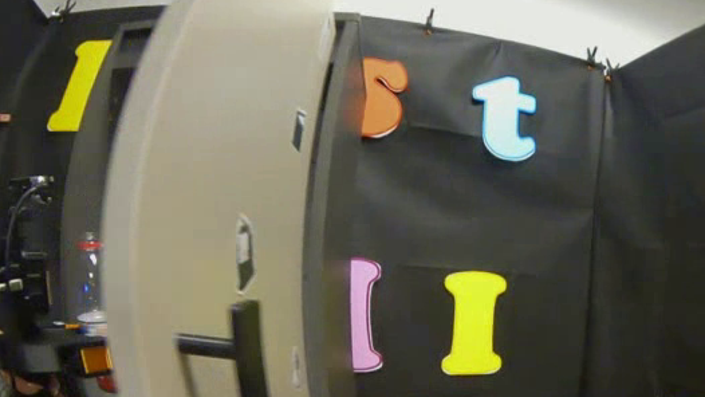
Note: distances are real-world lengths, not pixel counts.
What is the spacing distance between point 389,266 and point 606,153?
0.697 m

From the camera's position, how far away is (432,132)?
1.053m

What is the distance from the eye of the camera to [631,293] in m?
0.816

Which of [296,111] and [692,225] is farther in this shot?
[692,225]

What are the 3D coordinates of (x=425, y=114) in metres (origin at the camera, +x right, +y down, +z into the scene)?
(0.176, -0.239, 1.059)

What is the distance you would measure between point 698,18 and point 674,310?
1996 millimetres

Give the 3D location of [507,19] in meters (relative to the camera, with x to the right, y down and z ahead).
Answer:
(0.464, -0.696, 1.270)

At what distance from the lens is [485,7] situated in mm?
1414

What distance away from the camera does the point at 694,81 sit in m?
0.699

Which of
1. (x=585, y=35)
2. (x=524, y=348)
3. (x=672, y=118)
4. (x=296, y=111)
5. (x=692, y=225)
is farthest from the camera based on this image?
(x=585, y=35)

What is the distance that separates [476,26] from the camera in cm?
121.0

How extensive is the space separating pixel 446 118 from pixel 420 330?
0.597 m

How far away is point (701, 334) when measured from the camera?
570 mm

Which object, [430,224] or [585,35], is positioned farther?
[585,35]

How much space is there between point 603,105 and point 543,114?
0.719 feet

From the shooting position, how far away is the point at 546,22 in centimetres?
133.6

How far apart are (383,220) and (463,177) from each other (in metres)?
0.233

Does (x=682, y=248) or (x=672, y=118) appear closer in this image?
(x=682, y=248)

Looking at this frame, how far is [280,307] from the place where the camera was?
0.353 metres

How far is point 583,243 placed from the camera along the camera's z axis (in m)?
1.006

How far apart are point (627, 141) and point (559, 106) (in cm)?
23.7

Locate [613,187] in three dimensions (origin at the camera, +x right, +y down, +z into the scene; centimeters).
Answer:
(67.6, -4.0, 97.0)

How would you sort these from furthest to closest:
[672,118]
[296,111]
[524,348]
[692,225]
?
[524,348] > [672,118] > [692,225] > [296,111]
